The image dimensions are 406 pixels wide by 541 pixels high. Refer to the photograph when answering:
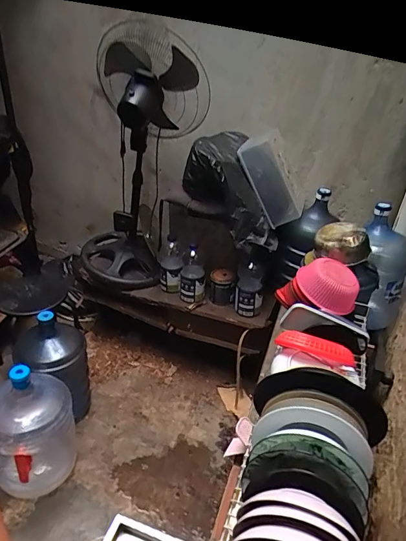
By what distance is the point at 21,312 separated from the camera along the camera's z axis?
150.8 centimetres

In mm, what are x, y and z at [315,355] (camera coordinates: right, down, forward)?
(289, 218, 1026)

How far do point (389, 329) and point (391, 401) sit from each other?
14.30 inches

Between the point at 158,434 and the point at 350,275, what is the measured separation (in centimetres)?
101.6

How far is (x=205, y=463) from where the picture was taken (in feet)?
5.048

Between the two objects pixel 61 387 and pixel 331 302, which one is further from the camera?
pixel 61 387

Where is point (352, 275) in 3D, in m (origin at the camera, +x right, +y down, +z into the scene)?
(0.425, 0.014, 1.137)

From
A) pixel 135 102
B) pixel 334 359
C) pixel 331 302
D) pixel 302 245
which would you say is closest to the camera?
pixel 334 359

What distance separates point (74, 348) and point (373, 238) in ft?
3.974

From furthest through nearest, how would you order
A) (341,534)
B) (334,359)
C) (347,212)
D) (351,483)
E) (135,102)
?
(347,212), (135,102), (334,359), (351,483), (341,534)

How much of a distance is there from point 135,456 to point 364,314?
100.4 cm

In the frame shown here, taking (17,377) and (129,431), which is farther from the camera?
(129,431)

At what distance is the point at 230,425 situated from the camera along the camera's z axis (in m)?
1.690

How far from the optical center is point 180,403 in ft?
5.841

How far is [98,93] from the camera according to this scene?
66.69 inches

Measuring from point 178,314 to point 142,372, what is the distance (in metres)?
0.359

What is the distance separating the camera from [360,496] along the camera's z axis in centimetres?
66.2

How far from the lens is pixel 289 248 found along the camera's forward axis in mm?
1616

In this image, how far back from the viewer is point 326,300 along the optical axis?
1.167 metres

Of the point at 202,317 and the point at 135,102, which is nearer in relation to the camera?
the point at 135,102

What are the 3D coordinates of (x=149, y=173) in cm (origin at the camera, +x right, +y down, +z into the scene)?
(-23.8, -43.4, 178.2)

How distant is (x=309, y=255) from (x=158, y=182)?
0.730m

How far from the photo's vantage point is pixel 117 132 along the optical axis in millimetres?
1716
